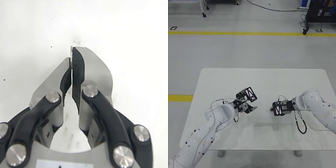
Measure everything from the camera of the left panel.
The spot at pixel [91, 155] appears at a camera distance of 6.8 cm.
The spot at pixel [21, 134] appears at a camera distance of 6.6 cm.
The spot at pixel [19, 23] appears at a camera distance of 15.1 cm.
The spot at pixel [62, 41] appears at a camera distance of 16.9 cm.
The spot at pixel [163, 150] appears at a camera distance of 23.8 cm.
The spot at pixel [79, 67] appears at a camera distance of 9.6 cm.
